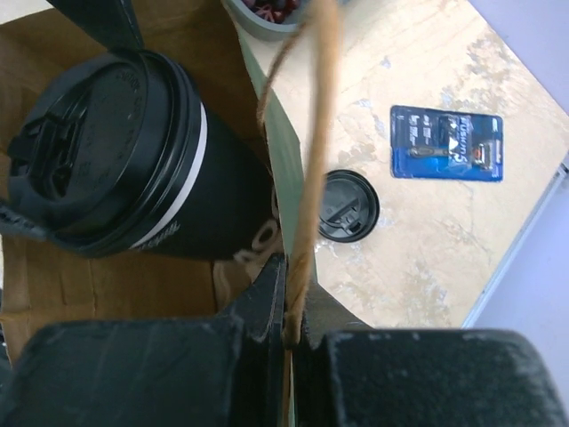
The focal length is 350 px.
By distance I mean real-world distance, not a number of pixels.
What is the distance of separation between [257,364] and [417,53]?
1.848ft

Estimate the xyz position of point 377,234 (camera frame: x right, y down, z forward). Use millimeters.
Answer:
(120, 22, 490)

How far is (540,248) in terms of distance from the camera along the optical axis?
0.571m

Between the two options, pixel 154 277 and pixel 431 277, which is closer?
pixel 154 277

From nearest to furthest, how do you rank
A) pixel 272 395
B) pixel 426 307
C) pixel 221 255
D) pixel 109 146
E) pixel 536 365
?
pixel 536 365 < pixel 272 395 < pixel 109 146 < pixel 221 255 < pixel 426 307

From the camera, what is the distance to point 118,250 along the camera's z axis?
12.9 cm

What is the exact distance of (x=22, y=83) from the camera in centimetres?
17.5

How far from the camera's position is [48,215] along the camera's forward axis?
125 millimetres

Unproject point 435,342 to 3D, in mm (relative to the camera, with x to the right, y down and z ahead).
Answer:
(13, 12, 33)

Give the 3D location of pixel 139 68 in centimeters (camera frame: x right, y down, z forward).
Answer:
(-5.8, -5.7, 13.2)

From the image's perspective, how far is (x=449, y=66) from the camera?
1.719 ft

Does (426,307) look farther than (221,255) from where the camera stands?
Yes

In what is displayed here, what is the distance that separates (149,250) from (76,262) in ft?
0.225

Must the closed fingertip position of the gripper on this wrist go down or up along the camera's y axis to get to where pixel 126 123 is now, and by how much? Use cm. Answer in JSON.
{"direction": "up", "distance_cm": 5.2}

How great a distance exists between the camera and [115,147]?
0.402ft

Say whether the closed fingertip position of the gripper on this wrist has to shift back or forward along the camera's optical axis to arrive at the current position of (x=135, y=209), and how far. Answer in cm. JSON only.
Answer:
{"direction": "back", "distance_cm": 3.0}

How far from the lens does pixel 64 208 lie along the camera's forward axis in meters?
0.123

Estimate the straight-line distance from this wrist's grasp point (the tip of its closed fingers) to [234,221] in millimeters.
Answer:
36

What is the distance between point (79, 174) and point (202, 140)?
46 millimetres

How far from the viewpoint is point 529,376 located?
0.101 ft

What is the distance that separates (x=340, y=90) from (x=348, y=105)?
2.4cm

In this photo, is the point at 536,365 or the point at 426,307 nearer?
the point at 536,365

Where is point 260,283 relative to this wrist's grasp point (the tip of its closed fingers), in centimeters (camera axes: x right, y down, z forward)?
(-0.8, 0.2, -4.3)

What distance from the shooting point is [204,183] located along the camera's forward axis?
13.5 cm

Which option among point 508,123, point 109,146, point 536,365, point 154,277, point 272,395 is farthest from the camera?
point 508,123

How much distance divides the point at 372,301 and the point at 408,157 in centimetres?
21.1

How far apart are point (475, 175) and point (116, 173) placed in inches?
21.03
